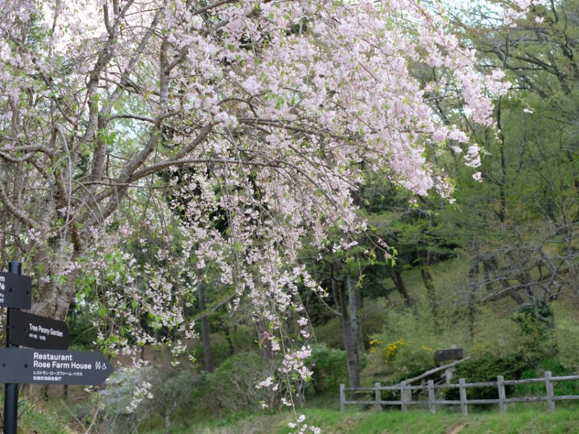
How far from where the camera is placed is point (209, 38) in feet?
16.7

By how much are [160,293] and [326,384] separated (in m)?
14.3

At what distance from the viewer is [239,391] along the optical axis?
19.6 m

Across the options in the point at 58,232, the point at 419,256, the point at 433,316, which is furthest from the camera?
the point at 419,256

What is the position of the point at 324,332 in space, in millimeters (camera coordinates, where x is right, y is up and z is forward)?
(1521, -5003, 28002)

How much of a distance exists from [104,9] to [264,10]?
2212 mm

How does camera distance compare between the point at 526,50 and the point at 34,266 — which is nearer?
the point at 34,266

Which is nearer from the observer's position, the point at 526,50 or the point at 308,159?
the point at 308,159

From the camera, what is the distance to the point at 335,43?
16.1 ft

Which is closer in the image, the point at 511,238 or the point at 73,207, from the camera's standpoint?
the point at 73,207

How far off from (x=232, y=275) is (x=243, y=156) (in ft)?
5.73

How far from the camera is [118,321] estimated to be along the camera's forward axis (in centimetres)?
1116

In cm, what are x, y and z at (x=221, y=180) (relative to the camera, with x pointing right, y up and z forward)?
(-81, 43, 763)

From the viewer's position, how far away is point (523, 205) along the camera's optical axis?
56.5 feet

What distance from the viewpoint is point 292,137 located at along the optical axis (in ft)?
21.6

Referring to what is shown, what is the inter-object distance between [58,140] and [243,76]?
2463mm

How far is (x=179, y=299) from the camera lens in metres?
6.77

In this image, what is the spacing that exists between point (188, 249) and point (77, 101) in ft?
7.93

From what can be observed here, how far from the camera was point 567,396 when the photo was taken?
1130 cm

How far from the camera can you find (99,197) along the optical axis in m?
6.14

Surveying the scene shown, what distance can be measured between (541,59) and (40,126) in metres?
18.0

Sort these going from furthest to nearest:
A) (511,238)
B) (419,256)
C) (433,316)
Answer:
1. (419,256)
2. (433,316)
3. (511,238)

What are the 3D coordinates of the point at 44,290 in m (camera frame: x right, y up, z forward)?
(-2.18, -0.66, 5.72)
